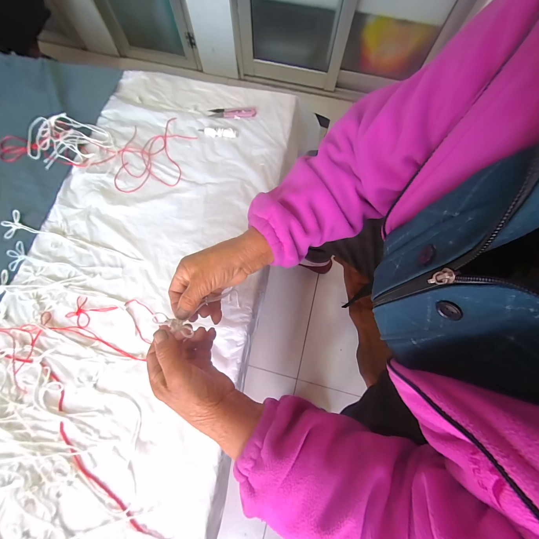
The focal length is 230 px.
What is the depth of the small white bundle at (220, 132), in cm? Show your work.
Opposite edges: (199, 131), (237, 132)
Real span ≈ 8.0 cm
Apparent span = sqrt((237 - 199)^2 + (132 - 131)^2) = 38 px
Distance from the camera = focal length * real span / apparent span = 230 * 8.0 / 38 = 48.4 cm
